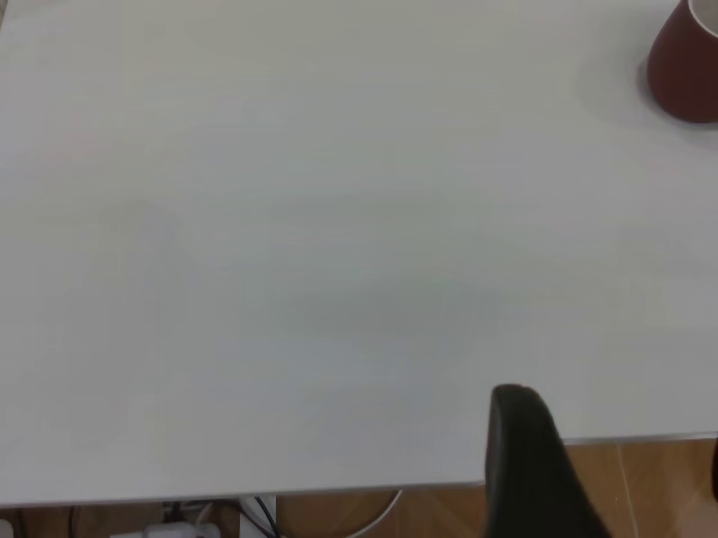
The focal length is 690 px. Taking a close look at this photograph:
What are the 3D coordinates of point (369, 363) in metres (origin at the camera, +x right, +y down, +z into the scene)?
(0.002, 0.059, 0.469)

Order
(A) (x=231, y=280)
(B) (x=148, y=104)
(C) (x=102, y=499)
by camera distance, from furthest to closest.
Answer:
(B) (x=148, y=104) → (A) (x=231, y=280) → (C) (x=102, y=499)

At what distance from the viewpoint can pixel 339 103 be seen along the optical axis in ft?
1.849

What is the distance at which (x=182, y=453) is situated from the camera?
44.8 centimetres

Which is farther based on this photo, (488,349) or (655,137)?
(655,137)

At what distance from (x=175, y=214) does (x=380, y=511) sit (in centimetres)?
83.7

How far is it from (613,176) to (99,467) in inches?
16.53

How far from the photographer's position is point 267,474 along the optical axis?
1.448 ft

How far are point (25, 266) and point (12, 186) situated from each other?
2.87 inches

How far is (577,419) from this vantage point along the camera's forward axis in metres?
0.449

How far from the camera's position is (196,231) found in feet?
1.695

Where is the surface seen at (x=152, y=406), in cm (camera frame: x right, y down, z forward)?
(-14.3, 8.6, 46.2)

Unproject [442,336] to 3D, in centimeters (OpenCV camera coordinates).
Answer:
(5.3, 4.1, 47.6)

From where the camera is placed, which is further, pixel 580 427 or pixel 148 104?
pixel 148 104

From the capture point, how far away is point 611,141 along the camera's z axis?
21.34 inches

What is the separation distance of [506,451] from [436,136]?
18.46 inches

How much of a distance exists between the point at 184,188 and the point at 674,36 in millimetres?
377

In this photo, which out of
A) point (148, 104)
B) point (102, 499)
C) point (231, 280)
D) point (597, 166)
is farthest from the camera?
point (148, 104)

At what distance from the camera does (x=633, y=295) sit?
0.486 meters

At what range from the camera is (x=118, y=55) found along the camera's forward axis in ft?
1.938

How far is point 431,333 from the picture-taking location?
0.477 metres

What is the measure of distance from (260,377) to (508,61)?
1.091 ft
